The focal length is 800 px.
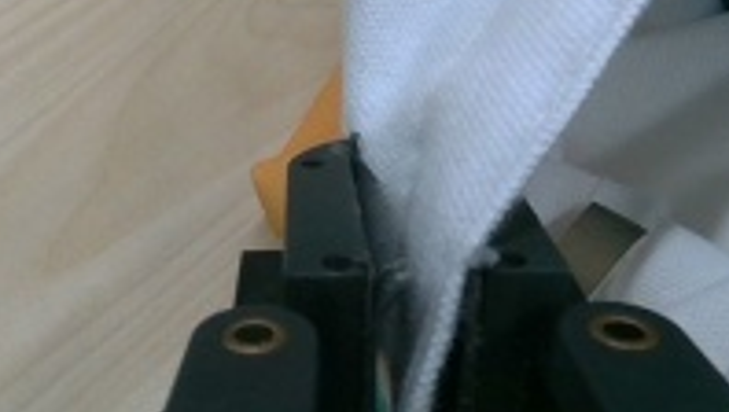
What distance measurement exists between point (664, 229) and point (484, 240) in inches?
3.56

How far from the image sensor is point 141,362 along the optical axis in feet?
0.50

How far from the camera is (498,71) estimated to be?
94 millimetres

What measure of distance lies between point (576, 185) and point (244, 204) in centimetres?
6.9

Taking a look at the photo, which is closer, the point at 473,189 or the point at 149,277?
the point at 473,189

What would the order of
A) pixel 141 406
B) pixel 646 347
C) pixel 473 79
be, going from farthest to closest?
pixel 141 406, pixel 473 79, pixel 646 347

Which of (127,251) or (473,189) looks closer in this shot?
(473,189)

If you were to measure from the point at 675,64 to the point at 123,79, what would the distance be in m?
0.12

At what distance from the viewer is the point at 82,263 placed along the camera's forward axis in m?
0.16

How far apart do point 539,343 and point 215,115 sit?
0.12 m

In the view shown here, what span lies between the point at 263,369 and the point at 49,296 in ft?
0.35

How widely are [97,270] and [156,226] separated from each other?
15mm

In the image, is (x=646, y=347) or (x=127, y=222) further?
(x=127, y=222)

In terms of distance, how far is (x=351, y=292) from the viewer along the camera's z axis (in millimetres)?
79

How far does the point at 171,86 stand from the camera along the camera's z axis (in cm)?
18.9

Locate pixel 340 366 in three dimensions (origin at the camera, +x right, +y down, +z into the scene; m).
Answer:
(-0.003, 0.016, 0.081)

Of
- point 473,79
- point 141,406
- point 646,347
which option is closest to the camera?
point 646,347

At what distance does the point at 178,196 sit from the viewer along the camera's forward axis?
0.17 metres

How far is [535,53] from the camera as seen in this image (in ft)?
0.30

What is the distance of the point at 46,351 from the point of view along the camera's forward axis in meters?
0.15

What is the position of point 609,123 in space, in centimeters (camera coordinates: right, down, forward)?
(4.9, -1.7, 16.3)

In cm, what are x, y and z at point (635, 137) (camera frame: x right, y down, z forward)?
(5.4, -1.4, 16.2)

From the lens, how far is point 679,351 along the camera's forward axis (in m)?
0.07
